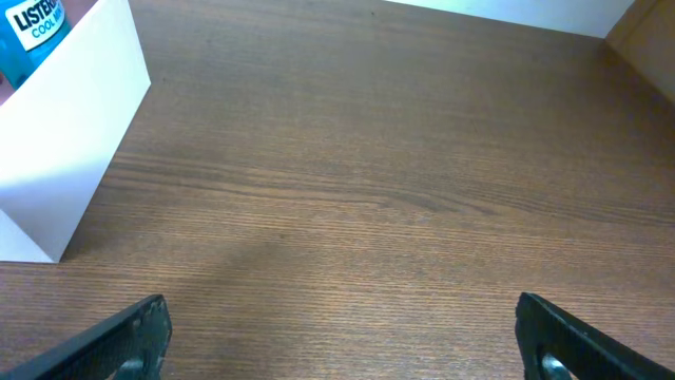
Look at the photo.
### How far to the side of the end effector does the mouthwash label lie?
185 mm left.

### How much farther forward along the gripper's pointing direction is the mouthwash label than the fingertips?
Around 162 mm.

